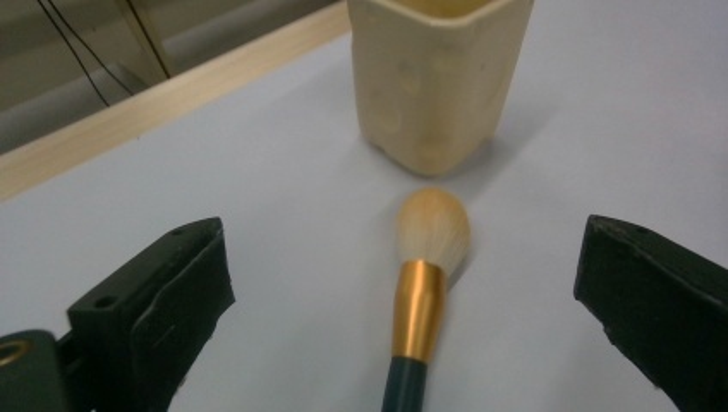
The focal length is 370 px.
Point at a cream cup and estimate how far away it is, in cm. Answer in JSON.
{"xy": [433, 78], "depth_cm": 18.8}
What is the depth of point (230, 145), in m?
0.285
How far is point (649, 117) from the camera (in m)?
0.281
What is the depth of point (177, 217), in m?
0.244
